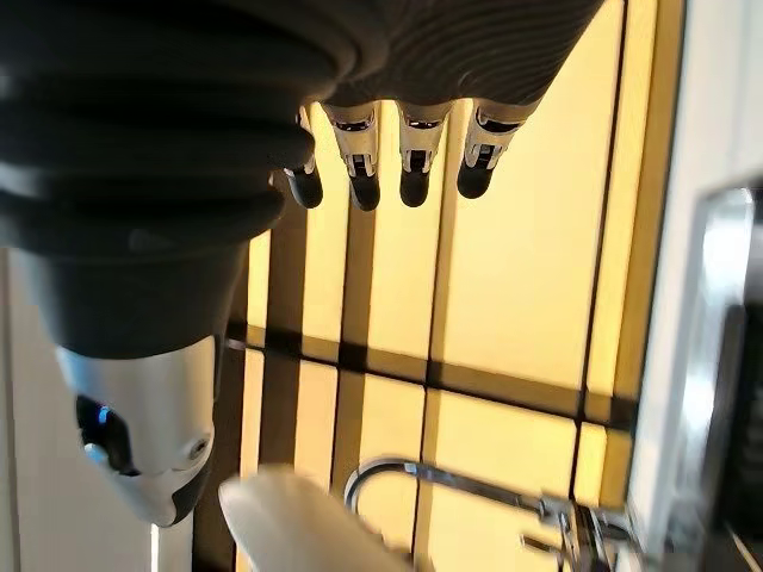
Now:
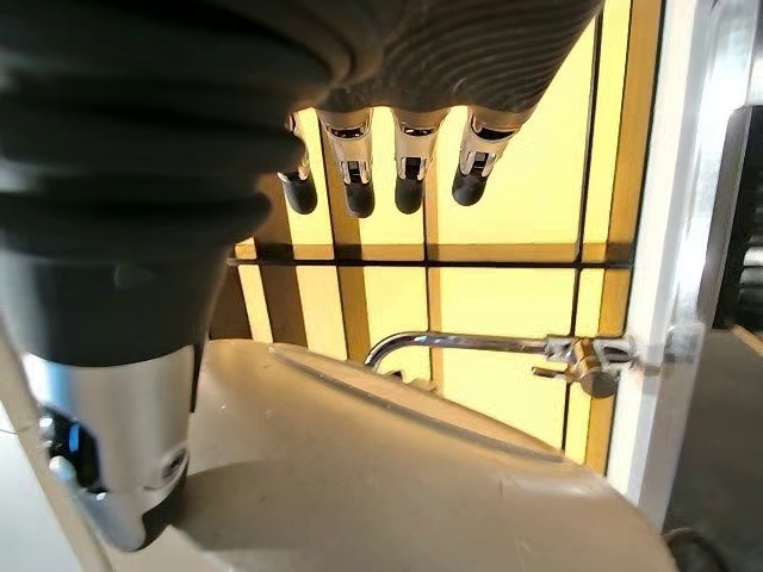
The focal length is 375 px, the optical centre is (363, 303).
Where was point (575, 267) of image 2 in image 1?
[576, 420]
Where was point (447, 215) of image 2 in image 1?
[454, 349]
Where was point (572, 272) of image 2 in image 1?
[573, 425]
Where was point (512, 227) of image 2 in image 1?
[515, 372]
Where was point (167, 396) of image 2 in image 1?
on the gripper
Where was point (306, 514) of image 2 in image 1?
out of view
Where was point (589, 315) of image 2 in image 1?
[589, 477]
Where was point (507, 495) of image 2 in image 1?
out of view
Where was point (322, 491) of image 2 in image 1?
out of view
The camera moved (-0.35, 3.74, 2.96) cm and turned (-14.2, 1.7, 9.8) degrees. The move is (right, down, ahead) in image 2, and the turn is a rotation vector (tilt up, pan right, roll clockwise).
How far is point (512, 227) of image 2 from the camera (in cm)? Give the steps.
Match in image 1: (515, 372)
Lens distortion: small
Without the rotation = (515, 372) rotated by (14.2, -1.7, -9.8) degrees = (503, 253)
Parallax in y = 253 - 227 = 26 px
Pixels from centre = 253 - 303 = -50 px
Depth = (focal length * move down - pixels from centre * move ahead) / parallax = (375 * 3.74 - (-50) * 2.96) / 26 = (1402.5 - (-148)) / 26 = 1550.5 / 26 = 59.6 cm
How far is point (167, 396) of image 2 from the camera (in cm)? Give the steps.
Match in image 1: it moves with the camera, so can't triangulate
Depth: about 7.0 cm
